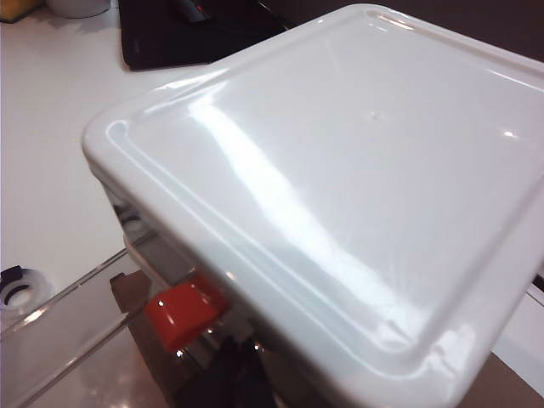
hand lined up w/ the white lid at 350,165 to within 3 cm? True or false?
False
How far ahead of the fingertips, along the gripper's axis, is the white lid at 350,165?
Roughly 1.9 in ahead of the tips.
